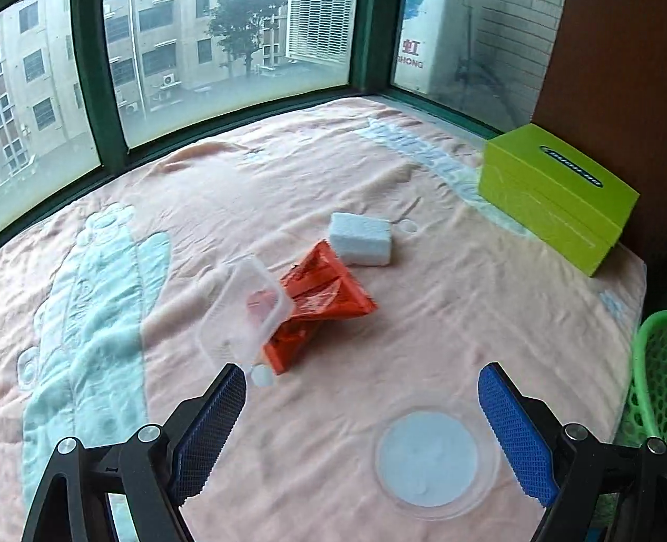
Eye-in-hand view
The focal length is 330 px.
The distance from the camera to pixel column 382, row 403 comes out to 23 cm.
The distance from the camera to pixel column 373, row 64 comes out to 69 cm.
The distance from the camera to pixel column 479, row 39 comes out to 82 cm.
The distance from the camera to pixel column 523, row 456 comes out to 7 cm.
